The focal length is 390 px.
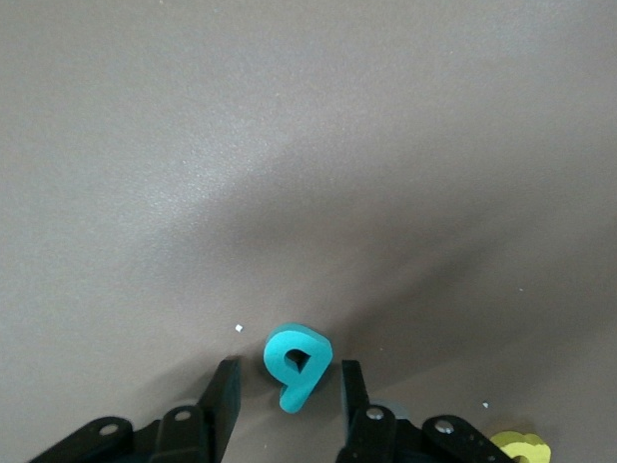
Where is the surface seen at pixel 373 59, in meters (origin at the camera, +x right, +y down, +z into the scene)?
(0.025, -0.066, 0.149)

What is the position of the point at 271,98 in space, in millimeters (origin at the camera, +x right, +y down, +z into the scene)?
(-14, -51, 149)

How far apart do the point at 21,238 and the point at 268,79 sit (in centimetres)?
11.4

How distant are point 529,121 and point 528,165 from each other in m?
0.017

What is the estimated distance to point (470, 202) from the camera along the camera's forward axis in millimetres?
156

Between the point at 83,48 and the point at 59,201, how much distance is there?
2.30 inches

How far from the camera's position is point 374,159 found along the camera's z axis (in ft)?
0.501

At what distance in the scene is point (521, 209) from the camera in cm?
15.7

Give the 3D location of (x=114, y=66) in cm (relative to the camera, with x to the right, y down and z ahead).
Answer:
(-7.3, -6.2, 14.7)

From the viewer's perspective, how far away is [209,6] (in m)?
0.146

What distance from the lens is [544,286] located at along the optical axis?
0.160m

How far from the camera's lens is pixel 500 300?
16.0 centimetres

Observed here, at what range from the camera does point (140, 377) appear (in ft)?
0.516

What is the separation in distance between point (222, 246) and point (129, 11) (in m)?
0.094

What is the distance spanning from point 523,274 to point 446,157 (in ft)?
0.193

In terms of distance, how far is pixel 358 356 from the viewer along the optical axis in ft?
0.524

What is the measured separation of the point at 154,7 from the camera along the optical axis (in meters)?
0.145

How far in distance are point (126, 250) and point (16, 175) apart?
0.050m
